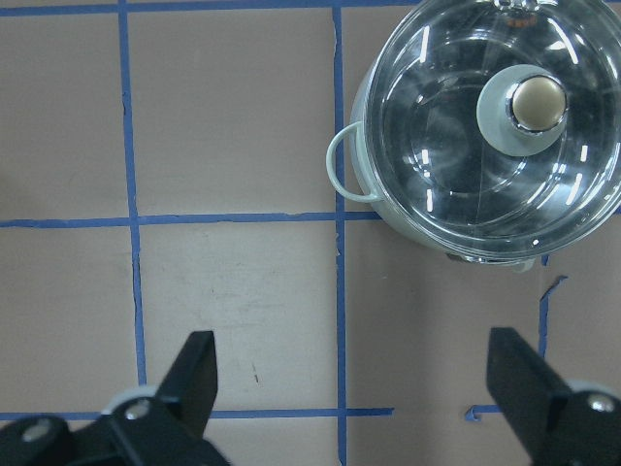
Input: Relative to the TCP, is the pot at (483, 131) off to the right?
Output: Yes.
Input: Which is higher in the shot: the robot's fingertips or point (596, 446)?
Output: The robot's fingertips.
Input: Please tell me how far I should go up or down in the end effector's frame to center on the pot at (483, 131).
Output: 0.074 meters up.
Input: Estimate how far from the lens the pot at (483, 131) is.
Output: 0.352 meters.
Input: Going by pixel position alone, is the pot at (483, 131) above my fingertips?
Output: Yes.
